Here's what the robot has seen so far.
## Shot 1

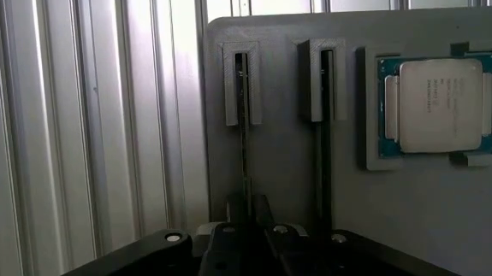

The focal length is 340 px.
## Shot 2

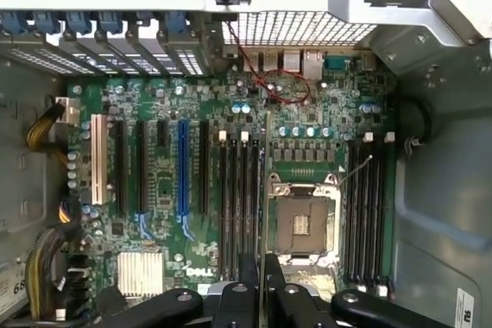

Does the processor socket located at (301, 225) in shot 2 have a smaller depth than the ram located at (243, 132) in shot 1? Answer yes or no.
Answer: No.
